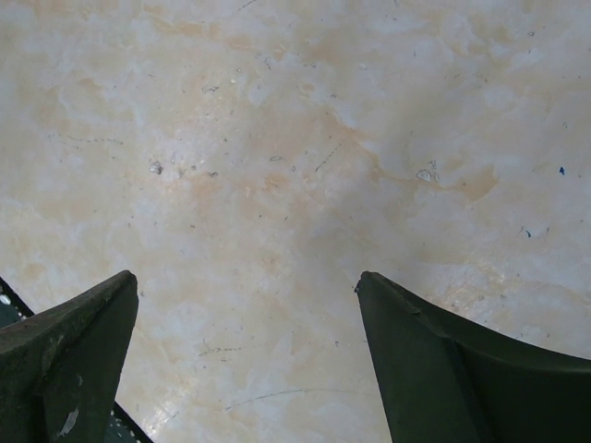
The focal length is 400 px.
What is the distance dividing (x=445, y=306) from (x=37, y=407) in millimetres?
204

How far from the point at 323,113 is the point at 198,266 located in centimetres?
12.7

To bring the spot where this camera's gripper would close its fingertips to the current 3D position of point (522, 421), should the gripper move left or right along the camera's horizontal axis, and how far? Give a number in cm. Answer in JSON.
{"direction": "right", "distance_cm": 5.1}

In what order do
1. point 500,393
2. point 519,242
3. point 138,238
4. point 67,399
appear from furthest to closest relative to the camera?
point 138,238, point 519,242, point 67,399, point 500,393

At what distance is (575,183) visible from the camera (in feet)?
0.681

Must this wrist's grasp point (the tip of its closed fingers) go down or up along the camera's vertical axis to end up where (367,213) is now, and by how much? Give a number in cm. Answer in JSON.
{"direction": "up", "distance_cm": 2.6}

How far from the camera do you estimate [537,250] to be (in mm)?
214

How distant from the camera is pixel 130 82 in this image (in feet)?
0.868

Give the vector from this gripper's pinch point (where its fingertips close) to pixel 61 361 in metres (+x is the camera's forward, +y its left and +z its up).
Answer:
(-0.063, 0.036, -0.010)

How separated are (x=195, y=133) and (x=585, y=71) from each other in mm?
212

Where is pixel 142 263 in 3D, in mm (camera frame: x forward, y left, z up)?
(275, 109, -30)

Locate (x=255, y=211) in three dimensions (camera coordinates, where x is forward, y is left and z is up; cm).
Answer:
(25.0, 2.6, 0.6)

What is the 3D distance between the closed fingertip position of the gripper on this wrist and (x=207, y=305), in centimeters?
12.9

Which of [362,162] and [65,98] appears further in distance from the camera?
[65,98]

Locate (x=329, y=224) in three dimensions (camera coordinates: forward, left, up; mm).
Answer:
(240, -19, -2)

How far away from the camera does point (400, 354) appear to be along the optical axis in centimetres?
11.0

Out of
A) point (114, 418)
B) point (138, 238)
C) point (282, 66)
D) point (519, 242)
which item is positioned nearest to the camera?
point (519, 242)

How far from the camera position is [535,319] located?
0.218m

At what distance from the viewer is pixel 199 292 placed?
0.870ft

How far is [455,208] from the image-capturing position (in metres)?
0.222

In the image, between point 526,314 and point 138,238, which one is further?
point 138,238

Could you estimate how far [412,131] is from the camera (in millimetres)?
224

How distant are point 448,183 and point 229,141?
0.130 m

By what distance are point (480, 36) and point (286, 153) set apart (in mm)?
118

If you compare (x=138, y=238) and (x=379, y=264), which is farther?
(x=138, y=238)

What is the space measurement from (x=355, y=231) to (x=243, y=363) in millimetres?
115

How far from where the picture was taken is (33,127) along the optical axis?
11.39 inches
